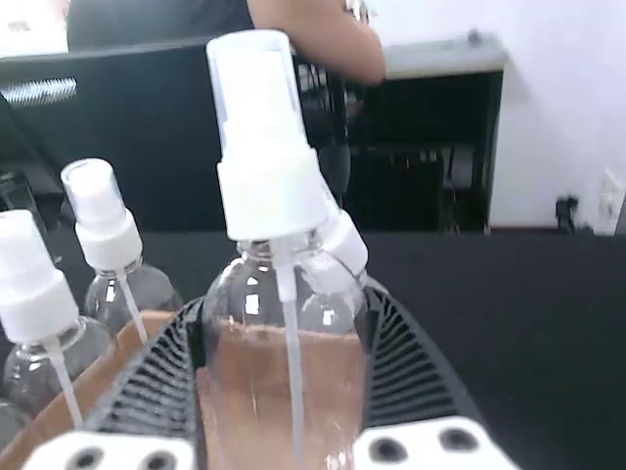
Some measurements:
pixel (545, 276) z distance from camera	32.3 centimetres
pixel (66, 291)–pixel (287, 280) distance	8.9 centimetres
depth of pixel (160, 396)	9.1 centimetres
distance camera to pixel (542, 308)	29.3 centimetres
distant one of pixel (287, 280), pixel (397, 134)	pixel (397, 134)
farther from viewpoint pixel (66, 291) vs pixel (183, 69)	pixel (183, 69)
